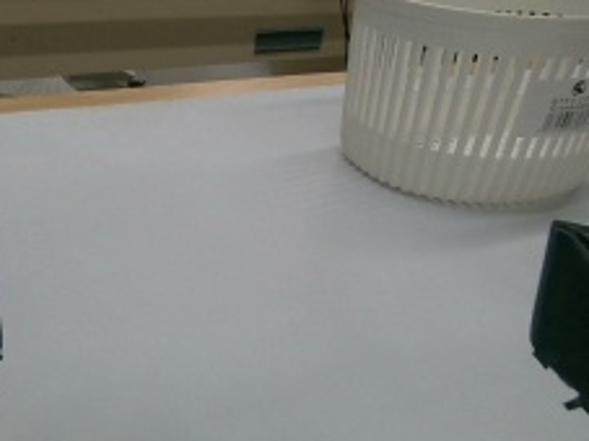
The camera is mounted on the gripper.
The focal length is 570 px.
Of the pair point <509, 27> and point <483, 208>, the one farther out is point <483, 208>.
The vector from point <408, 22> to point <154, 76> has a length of 130 centimeters.
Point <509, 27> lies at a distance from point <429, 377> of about 16 centimeters.
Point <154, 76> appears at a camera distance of 147 centimeters.
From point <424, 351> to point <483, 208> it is 13 centimeters.
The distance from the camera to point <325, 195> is 32 centimeters.
